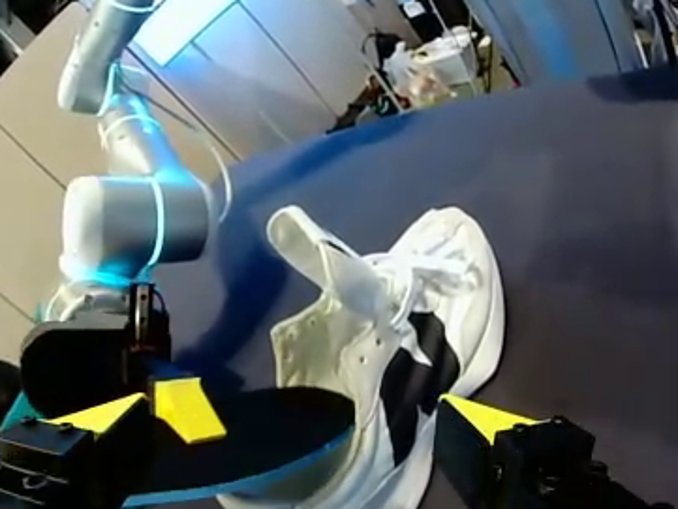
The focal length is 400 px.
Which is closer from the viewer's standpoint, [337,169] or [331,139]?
[337,169]

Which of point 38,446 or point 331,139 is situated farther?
point 331,139

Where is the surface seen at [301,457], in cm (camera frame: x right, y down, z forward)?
(-1.5, 9.0, 16.0)

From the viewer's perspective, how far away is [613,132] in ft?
1.055

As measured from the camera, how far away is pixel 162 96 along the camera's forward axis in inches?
76.48

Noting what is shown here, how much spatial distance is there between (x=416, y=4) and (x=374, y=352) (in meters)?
2.727

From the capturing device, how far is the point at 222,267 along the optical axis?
66.7cm

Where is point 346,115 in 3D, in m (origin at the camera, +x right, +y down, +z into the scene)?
(0.070, -1.019, 2.801)

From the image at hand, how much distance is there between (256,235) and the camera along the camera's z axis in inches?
26.09

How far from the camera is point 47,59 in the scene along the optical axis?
1.555 meters

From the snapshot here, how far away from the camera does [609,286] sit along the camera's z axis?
0.243 metres

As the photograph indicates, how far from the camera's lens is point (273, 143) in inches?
95.99

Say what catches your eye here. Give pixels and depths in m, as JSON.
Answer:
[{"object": "shoe", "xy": [397, 357], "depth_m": 0.225}]

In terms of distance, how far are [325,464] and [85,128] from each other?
89.32 inches

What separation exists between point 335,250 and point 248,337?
32.0 cm

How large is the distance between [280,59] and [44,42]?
4.961 feet

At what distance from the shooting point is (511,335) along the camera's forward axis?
0.904 feet

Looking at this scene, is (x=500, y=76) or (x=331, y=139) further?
(x=500, y=76)
